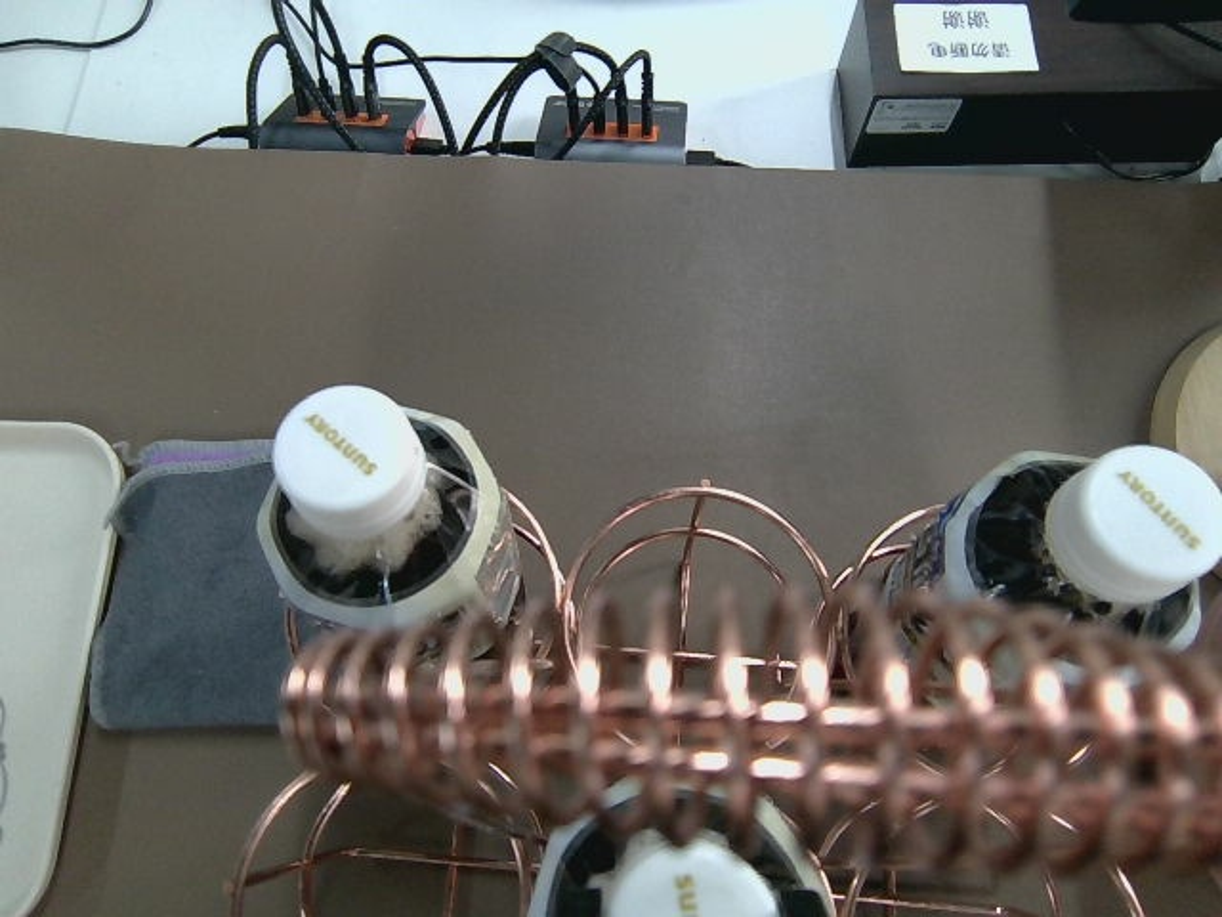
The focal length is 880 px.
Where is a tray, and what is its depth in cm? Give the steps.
Location: (62, 476)
Opposite edges: (61, 425), (61, 835)
Span in pixels = 835 - 425 = 410 px
Actual span: about 18.1 cm
Distance from the camera = focal length * actual span / span in pixels = 880 * 18.1 / 410 = 38.8 cm
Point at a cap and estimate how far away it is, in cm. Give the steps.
Location: (350, 463)
Opposite edges: (306, 400), (394, 523)
Span in pixels = sqrt((394 - 306)^2 + (523 - 400)^2) = 151 px
Actual span: about 3.2 cm
Distance from the camera = focal length * actual span / span in pixels = 880 * 3.2 / 151 = 18.6 cm
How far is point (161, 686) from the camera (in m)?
0.371
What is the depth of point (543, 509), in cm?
40.4
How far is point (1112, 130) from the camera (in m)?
0.535
